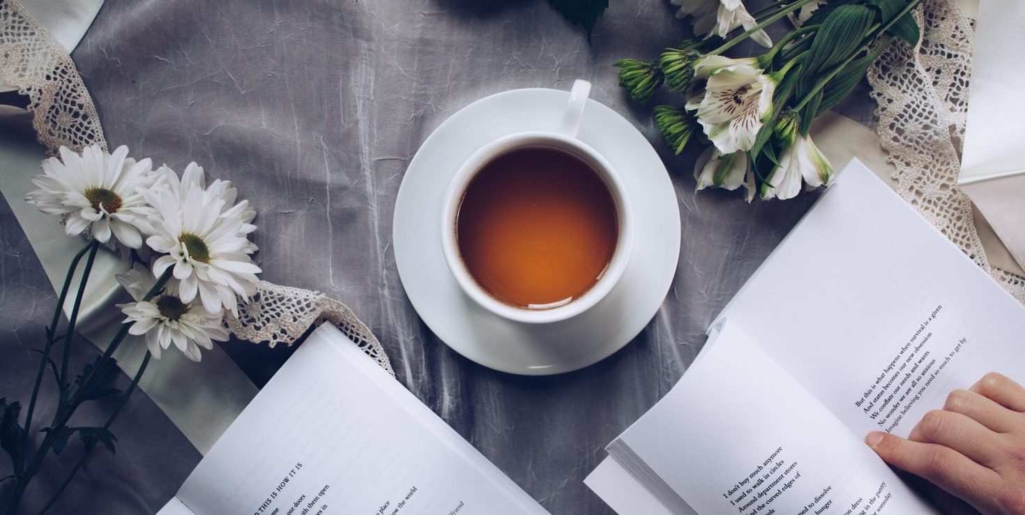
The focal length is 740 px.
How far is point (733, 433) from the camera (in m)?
0.379
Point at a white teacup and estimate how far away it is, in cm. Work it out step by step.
Position in the image: (541, 142)
Opposite edges: (508, 318), (580, 80)
Apparent span = sqrt((580 - 508)^2 + (318 - 80)^2) = 249 px
Actual span ≈ 12.1 cm
Depth = focal length * actual span / apparent span = 740 * 12.1 / 249 = 36.0 cm
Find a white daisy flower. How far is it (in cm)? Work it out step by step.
Position in the image: (203, 240)
Opposite edges: (165, 172), (236, 314)
Apparent span = sqrt((236 - 165)^2 + (314 - 172)^2) = 159 px
Actual span ≈ 7.8 cm
Depth = focal length * actual span / apparent span = 740 * 7.8 / 159 = 36.3 cm
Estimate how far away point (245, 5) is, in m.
0.414
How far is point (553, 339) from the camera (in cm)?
39.0
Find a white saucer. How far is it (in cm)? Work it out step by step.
Position in the image: (510, 333)
Opposite edges: (397, 200), (671, 278)
Apparent span = sqrt((671 - 397)^2 + (278 - 200)^2) = 285 px
Actual span ≈ 15.1 cm
Depth = focal length * actual span / apparent span = 740 * 15.1 / 285 = 39.2 cm
